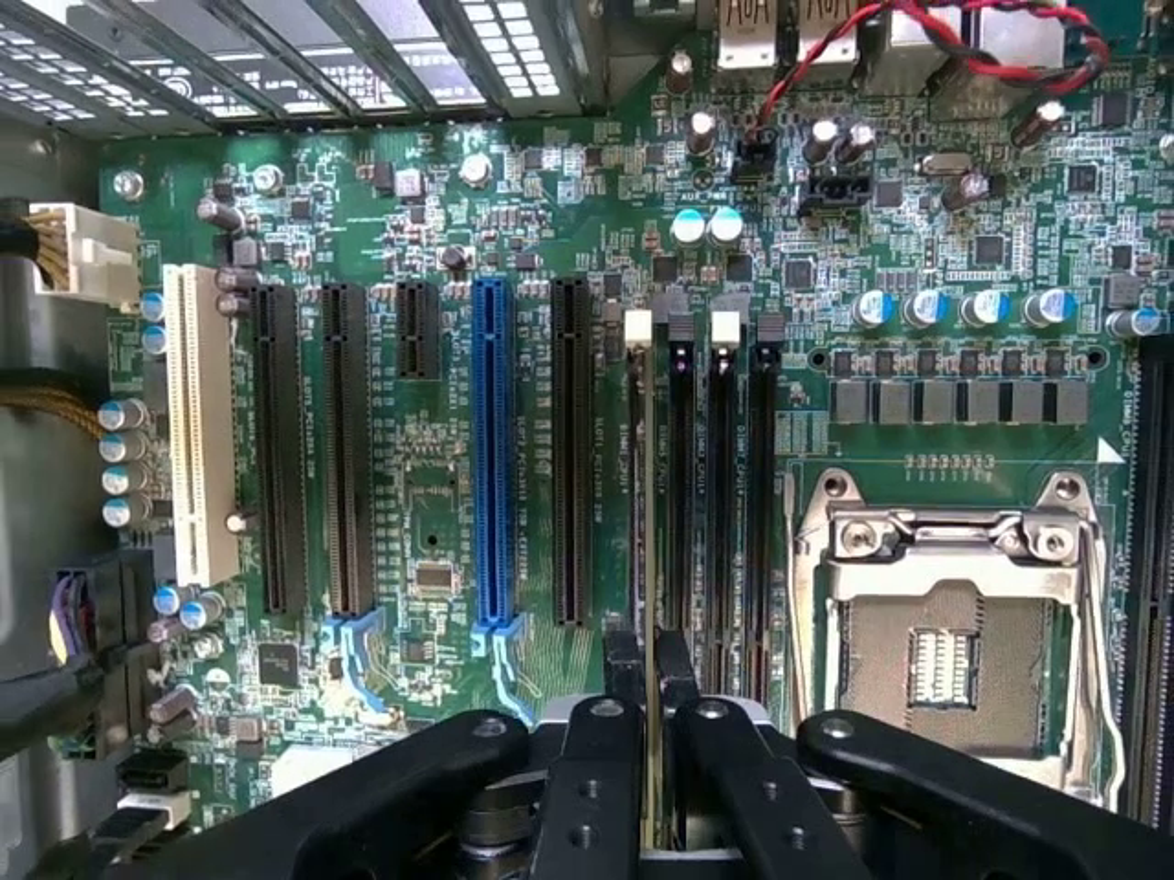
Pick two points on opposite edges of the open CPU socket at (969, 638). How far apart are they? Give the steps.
Real size: about 7.5 cm
Edges: (793, 637), (1104, 639)
Size in pixels = sqrt((1104 - 793)^2 + (639 - 637)^2) = 311 px
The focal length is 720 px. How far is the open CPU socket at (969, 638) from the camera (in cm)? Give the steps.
Depth = focal length * real size / size in pixels = 720 * 7.5 / 311 = 17.4 cm
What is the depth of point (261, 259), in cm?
19.9
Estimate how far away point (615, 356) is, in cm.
19.0
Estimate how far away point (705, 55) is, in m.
0.179
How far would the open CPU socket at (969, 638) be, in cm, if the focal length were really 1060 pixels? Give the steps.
Depth = focal length * real size / size in pixels = 1060 * 7.5 / 311 = 25.6 cm
